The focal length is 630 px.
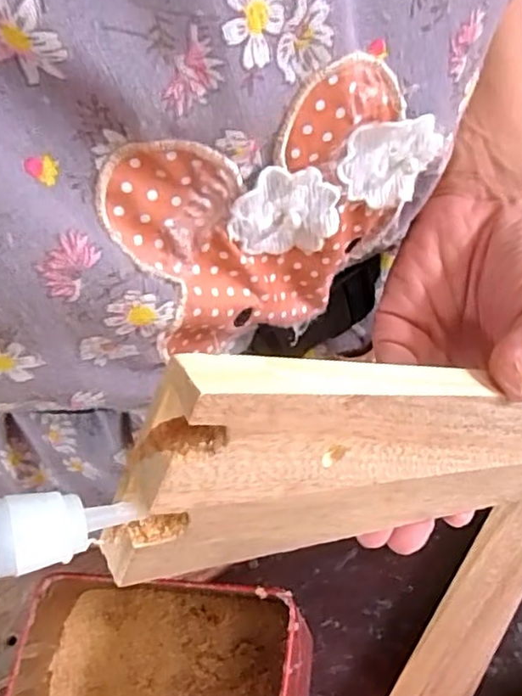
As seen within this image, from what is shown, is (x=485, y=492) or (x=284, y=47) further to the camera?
(x=485, y=492)

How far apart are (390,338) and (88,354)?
0.12m

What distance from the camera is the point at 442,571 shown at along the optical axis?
1.253 ft

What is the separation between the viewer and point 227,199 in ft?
0.63

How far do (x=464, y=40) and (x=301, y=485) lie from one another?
0.452 feet

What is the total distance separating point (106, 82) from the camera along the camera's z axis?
15.6cm

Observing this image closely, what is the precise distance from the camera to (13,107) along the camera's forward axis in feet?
0.53

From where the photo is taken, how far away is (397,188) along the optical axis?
212 mm

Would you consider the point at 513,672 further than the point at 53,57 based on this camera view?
Yes

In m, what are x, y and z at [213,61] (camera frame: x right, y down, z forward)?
(-0.010, -0.066, 0.159)

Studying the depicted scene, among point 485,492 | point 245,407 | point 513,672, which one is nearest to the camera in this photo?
point 245,407

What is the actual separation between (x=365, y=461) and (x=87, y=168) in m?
0.11

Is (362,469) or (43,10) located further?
(362,469)

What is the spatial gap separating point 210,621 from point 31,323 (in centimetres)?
17.0

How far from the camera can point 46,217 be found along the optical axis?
0.551ft

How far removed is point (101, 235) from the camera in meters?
0.18

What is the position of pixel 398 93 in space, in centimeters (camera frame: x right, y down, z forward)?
(4.0, -7.1, 18.6)

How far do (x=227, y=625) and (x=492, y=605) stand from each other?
0.18 meters

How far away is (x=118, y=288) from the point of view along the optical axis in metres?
0.18

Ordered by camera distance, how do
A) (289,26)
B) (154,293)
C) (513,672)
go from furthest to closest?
(513,672) > (154,293) > (289,26)

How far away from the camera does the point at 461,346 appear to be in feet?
0.88

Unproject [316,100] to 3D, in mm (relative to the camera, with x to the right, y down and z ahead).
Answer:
(16, -65, 177)
